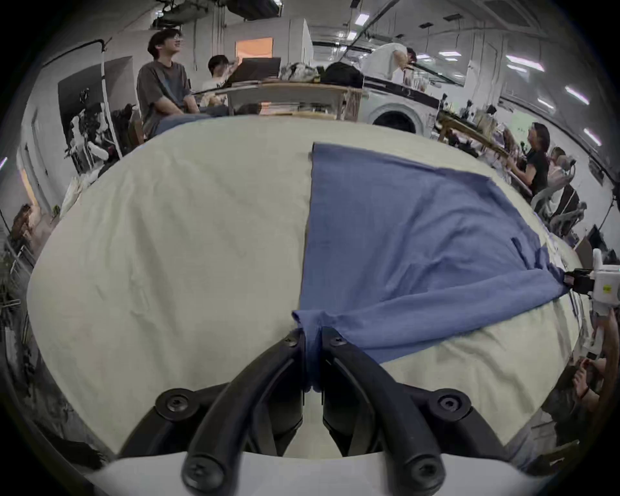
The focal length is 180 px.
Of the two, the spot at pixel [405, 363] and the spot at pixel [301, 121], the one nearest the camera is the spot at pixel [405, 363].
Of the two, the spot at pixel [423, 331] and the spot at pixel [396, 207], the one nearest the camera is the spot at pixel [423, 331].
Of the two, the spot at pixel [320, 203] and the spot at pixel [434, 282], the one nearest the camera is the spot at pixel [434, 282].
Seen from the camera, the spot at pixel [242, 321] lies at a depth of 141mm.
The estimated distance from the spot at pixel [423, 331] to the spot at pixel [301, 121] is 769mm.
The Euclidean distance from the spot at pixel [242, 321] to the spot at pixel [396, 207] measures 224mm.
